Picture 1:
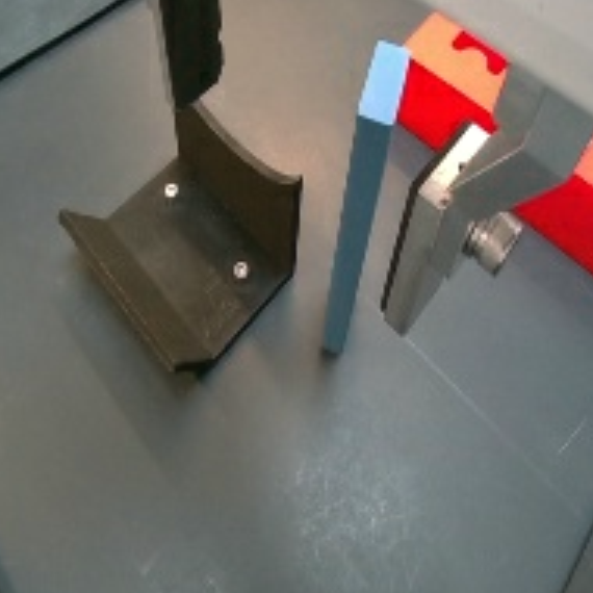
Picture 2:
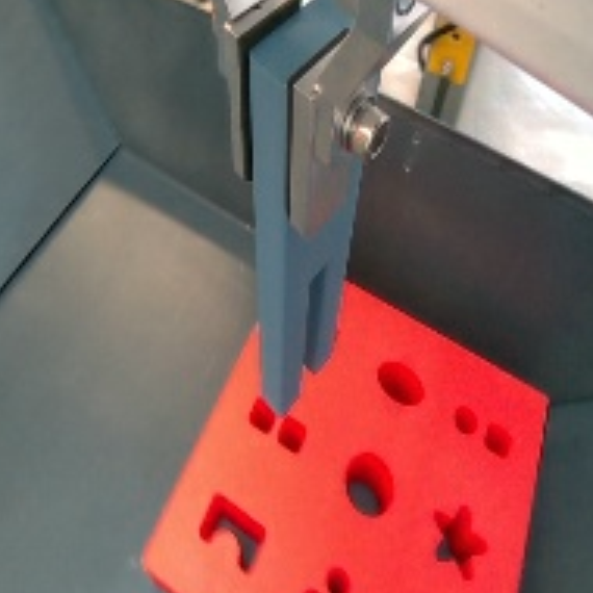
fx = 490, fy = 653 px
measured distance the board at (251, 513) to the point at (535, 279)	26.4 cm.
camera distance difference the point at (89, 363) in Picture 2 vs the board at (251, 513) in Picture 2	9.0 cm.
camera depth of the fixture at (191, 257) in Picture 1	33.8 cm.
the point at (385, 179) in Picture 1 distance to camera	38.9 cm.
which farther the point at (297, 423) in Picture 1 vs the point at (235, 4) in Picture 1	The point at (235, 4) in Picture 1.
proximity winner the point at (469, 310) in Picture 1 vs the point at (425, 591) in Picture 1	The point at (425, 591) in Picture 1.
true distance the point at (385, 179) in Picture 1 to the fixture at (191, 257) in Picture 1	16.0 cm.
